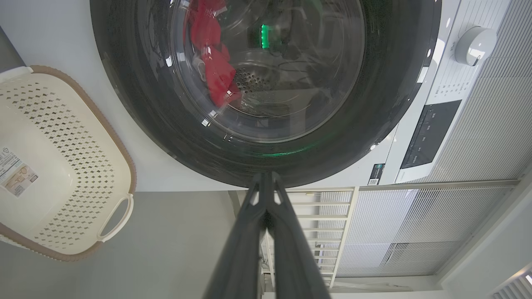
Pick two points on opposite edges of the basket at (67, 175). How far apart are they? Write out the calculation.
Actual size ~ 30.7 cm
Endpoints: (67, 75), (67, 260)
Size in the image = 260 - 75 = 185 px
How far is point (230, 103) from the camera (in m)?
0.435
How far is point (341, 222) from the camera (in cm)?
163.3
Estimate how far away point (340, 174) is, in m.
0.456
